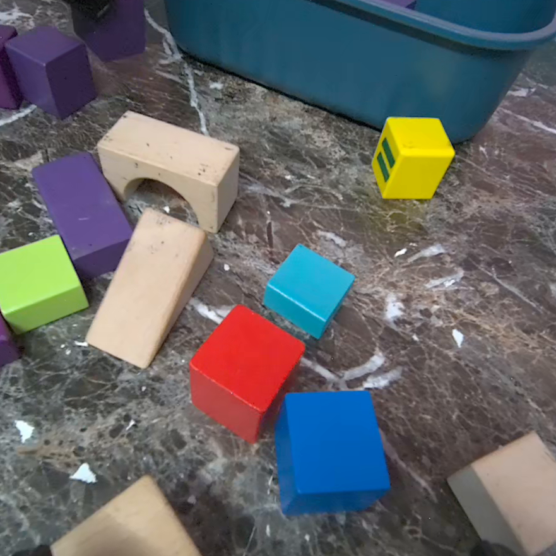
Would turning the camera left swing it toward or away from the purple brick at [115, 27]?

toward

Drawing a vertical divider line midway between the yellow cube at [412, 156] and the purple brick at [115, 27], which side of it is the yellow cube at [412, 156] on, right or left?

right

For which would a laser rangefinder at the camera measure a longer light flight time: the purple brick at [115, 27] or the blue cube at [330, 453]?

the purple brick

Turn the image a quarter turn anticlockwise: which of the yellow cube at [412, 156] or the blue cube at [330, 453] is then nearer the left-hand edge?

the yellow cube

